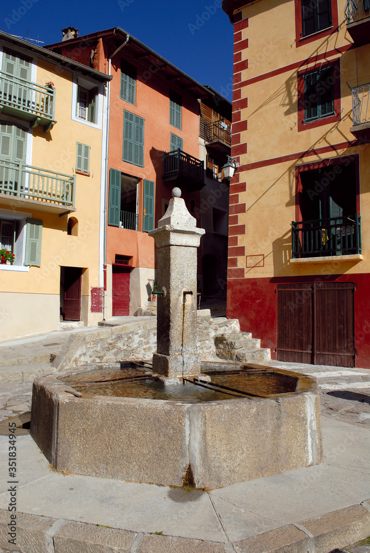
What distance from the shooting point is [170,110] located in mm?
18703

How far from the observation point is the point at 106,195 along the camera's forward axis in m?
15.0

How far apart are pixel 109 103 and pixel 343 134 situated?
9.43 metres

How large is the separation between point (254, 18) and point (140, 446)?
13631 mm

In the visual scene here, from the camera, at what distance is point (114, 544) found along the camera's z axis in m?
2.34

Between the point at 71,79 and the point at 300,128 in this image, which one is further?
the point at 71,79

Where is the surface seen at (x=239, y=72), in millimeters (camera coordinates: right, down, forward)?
(1774, -6672, 12648)

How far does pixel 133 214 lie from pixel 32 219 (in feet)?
16.2

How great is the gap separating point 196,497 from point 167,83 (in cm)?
1916

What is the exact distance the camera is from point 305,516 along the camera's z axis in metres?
2.62

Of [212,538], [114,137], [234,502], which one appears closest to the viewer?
[212,538]

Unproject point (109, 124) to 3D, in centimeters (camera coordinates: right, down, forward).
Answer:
(-302, -611, 1549)

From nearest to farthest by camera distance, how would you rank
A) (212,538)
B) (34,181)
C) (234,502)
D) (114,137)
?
1. (212,538)
2. (234,502)
3. (34,181)
4. (114,137)

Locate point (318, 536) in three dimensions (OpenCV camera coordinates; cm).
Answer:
(85, 164, 244)

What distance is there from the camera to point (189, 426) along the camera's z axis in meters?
3.01

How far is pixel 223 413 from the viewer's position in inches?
122

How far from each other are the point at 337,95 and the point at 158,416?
10.5 meters

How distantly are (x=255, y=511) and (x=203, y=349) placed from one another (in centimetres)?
820

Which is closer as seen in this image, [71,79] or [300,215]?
[300,215]

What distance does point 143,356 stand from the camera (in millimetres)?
9625

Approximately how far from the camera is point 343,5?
1061 cm

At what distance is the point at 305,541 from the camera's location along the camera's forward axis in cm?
239
